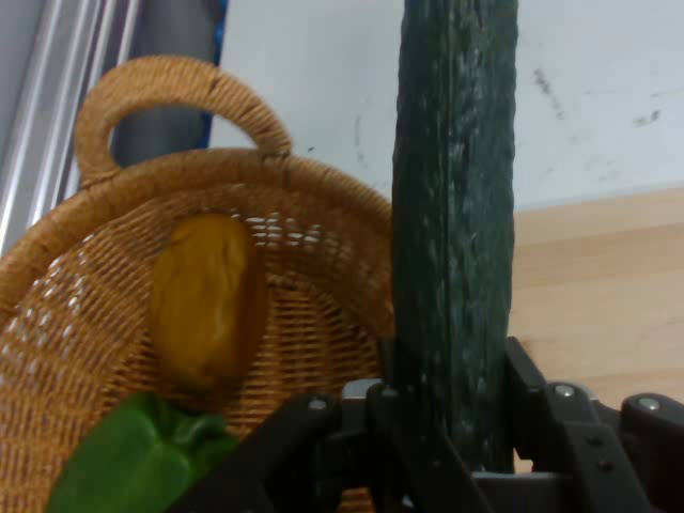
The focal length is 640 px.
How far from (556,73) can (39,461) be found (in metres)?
0.347

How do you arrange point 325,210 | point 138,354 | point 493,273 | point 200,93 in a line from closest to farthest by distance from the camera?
point 493,273 < point 200,93 < point 325,210 < point 138,354

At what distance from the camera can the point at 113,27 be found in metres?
0.466

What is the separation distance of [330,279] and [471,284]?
19.1 centimetres

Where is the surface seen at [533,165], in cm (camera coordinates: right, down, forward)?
(10.5, -5.0, 35.6)

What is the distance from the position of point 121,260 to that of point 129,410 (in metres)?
0.098

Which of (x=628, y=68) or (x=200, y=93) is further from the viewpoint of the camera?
(x=628, y=68)

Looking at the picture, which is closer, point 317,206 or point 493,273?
point 493,273

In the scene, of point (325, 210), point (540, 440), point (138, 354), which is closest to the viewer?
point (540, 440)

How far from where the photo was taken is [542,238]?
13.14 inches

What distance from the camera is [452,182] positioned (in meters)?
0.153

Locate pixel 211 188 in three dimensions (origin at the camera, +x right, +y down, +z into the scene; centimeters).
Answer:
(-6.6, -3.4, 32.4)

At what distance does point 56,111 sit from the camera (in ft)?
1.490

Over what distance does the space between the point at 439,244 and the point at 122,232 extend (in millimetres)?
231

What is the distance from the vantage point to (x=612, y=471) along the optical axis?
99mm

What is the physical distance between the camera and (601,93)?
36.1 cm

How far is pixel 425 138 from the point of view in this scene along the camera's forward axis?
0.156 metres

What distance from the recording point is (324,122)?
39.7 centimetres

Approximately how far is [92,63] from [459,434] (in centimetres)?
41.0

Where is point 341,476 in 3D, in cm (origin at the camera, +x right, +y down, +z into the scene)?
(0.0, 4.6, 13.4)

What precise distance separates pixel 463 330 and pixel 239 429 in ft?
0.678

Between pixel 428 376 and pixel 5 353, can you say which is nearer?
pixel 428 376

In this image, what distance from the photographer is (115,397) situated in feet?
1.145
